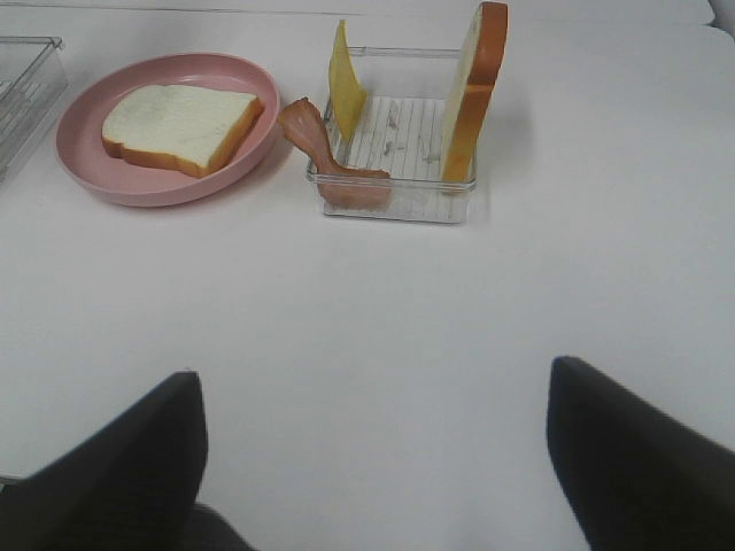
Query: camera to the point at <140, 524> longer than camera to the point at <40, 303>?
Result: No.
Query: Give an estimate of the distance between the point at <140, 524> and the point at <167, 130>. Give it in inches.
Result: 18.6
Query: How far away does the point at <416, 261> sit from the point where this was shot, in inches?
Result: 17.6
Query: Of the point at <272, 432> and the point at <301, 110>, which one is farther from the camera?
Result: point at <301, 110>
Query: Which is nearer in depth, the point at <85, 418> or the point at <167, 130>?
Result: point at <85, 418>
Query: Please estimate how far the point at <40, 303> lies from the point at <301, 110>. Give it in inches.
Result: 9.6
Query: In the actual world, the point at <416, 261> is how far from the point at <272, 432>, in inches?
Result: 6.6
